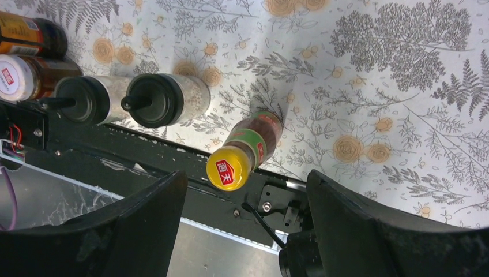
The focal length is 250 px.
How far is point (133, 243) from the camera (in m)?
0.082
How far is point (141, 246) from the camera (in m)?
0.087
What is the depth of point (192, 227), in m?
0.431
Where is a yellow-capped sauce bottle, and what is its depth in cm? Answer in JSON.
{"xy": [247, 149], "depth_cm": 20.3}
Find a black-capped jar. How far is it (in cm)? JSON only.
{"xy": [167, 99], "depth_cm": 27.3}
